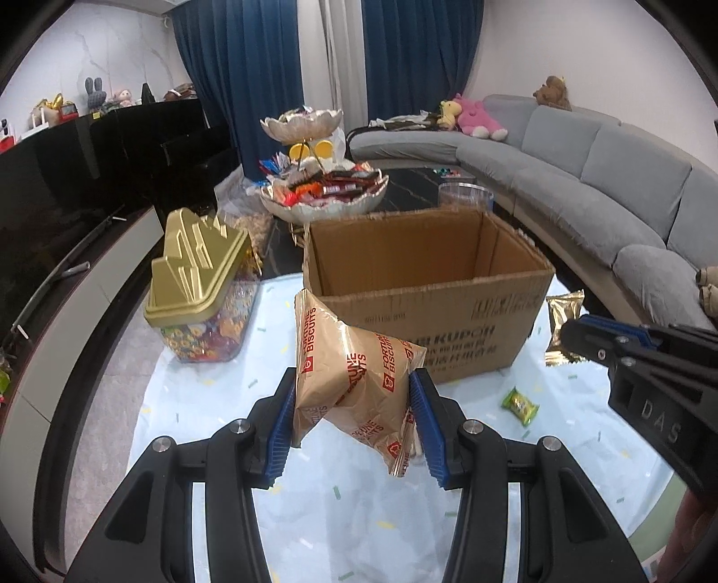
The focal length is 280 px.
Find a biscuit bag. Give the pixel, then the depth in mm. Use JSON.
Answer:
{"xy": [355, 381], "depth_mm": 93}

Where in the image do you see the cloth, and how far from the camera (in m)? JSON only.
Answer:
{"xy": [337, 529], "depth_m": 0.192}

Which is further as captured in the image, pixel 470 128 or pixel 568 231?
pixel 470 128

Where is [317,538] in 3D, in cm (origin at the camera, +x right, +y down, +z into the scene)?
(-3.6, 21.7, 18.6)

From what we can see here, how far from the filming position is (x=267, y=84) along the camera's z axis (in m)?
1.79

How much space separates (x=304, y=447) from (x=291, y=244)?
17.69 inches

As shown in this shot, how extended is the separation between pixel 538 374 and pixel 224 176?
2.40 metres

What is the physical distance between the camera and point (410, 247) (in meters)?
0.34

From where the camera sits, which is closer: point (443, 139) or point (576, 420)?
point (576, 420)

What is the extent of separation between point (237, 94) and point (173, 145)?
111.2 cm

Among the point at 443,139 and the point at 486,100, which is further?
the point at 486,100

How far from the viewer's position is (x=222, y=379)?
331 mm

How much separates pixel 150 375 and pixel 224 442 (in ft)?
3.63

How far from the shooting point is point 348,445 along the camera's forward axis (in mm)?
262

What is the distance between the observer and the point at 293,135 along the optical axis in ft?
1.67

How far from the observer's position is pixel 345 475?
0.24 metres

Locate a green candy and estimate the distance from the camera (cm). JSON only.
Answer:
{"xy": [519, 405], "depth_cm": 25.9}

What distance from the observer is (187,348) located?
334 millimetres

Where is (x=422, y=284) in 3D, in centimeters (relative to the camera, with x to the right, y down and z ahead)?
(9.4, -2.9, 38.6)

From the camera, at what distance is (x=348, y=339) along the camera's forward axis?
0.325ft
